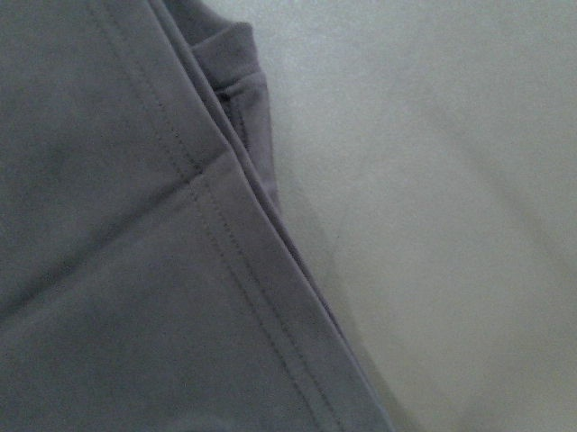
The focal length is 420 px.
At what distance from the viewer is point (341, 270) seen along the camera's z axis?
143 mm

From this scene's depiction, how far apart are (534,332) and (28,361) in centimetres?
17.1

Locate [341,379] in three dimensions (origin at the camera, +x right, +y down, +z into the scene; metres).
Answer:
(0.017, 0.054, 0.136)

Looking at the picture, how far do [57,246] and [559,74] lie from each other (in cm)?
18.4

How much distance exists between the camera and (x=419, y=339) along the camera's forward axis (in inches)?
5.52

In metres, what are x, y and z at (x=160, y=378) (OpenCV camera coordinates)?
(-0.043, 0.055, 0.139)

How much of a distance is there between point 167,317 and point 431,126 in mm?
112

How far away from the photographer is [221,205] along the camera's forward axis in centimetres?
14.3

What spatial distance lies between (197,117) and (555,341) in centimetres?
14.2

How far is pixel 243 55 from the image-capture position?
0.144m

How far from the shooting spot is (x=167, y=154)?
14.5cm

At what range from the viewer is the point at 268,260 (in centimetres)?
14.1

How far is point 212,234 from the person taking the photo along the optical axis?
0.142 meters

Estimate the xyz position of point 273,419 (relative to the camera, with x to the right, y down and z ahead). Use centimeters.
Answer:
(-0.5, 6.7, 13.6)

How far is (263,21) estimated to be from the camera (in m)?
0.151

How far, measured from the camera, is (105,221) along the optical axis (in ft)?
0.470

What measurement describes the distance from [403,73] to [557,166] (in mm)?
62
